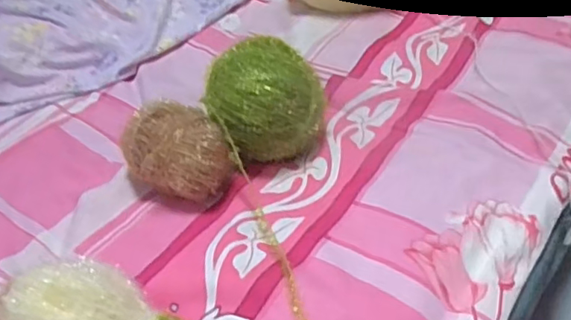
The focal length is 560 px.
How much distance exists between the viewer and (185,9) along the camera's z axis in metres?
0.689

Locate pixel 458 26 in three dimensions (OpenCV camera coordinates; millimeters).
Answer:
(197, -153, 644)

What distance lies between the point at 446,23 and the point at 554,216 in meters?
0.288

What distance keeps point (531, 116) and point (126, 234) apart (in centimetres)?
37.9

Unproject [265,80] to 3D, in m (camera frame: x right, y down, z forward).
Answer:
(-0.017, -0.065, 0.457)

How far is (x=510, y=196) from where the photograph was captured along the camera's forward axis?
466 mm

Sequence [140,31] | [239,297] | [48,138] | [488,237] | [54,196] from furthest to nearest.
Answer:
[140,31], [48,138], [54,196], [488,237], [239,297]

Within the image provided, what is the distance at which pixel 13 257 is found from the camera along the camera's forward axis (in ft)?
1.444

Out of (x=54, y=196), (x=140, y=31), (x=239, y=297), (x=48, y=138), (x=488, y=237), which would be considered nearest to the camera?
(x=239, y=297)

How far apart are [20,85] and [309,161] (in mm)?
332

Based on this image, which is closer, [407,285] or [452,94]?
[407,285]

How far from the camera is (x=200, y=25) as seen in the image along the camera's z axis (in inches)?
26.83

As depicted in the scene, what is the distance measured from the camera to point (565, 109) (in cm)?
54.5

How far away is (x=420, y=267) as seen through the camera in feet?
1.360

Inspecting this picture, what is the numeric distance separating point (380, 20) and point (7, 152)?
43.8cm

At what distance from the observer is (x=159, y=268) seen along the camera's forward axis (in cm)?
42.5

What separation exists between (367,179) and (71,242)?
0.247 meters

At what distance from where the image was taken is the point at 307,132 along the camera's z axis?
0.480 m

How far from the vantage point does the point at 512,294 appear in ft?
1.347

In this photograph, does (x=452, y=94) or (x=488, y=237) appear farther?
(x=452, y=94)

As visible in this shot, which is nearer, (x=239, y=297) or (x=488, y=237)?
(x=239, y=297)

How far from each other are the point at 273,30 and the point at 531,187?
0.350 m

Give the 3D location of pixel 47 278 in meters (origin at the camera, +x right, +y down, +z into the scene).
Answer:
(-0.147, 0.073, 0.348)
